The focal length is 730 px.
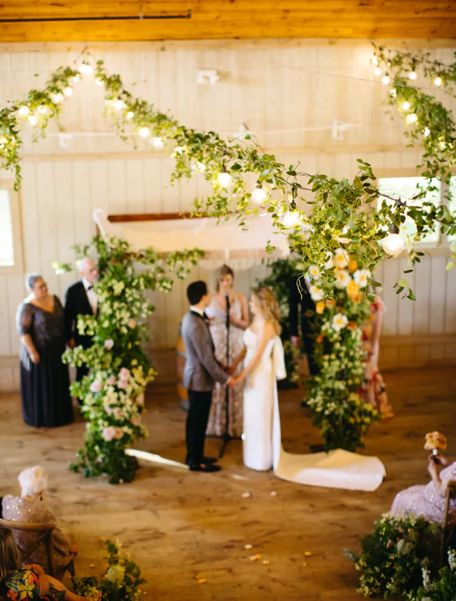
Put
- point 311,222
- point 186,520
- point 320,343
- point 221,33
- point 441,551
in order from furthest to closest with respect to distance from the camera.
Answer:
point 221,33 → point 320,343 → point 186,520 → point 441,551 → point 311,222

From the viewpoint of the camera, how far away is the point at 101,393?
5711 millimetres

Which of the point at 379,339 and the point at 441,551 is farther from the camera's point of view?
the point at 379,339

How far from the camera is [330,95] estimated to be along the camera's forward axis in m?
7.93

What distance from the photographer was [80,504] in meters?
5.38

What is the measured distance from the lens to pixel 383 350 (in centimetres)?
848

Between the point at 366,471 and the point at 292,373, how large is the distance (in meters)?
2.22

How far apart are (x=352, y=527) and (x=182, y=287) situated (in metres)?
3.76

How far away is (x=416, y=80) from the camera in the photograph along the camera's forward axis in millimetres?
7938

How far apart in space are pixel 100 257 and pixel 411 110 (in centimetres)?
319

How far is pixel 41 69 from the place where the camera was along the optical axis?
749 centimetres

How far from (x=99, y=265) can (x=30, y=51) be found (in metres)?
2.36

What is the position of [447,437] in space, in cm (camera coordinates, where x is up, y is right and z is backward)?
(-122, 196, -654)

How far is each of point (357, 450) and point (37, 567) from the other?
3.50 meters

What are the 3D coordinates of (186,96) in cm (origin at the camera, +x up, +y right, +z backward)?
(216, -44, -772)

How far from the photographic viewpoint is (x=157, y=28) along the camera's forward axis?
7.20 metres

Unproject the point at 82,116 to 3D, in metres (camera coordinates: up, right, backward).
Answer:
(1.93, -1.53, -7.68)

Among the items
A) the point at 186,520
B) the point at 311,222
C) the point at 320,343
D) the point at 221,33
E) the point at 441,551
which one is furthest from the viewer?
the point at 221,33

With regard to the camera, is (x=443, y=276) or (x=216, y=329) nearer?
(x=216, y=329)

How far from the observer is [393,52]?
7934mm

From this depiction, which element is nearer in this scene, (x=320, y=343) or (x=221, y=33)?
(x=320, y=343)

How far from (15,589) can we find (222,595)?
4.94 feet

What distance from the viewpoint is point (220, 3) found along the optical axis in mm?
6395
